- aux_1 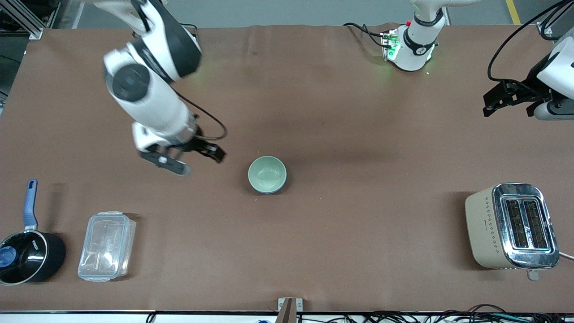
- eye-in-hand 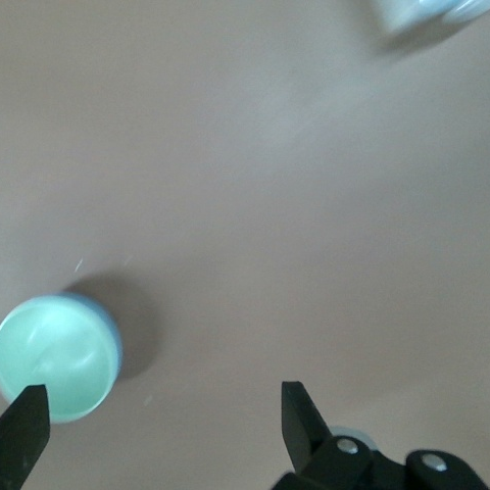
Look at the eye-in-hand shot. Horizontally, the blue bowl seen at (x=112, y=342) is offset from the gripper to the left.
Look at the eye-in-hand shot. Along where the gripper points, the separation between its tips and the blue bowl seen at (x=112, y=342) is 24.9 cm.
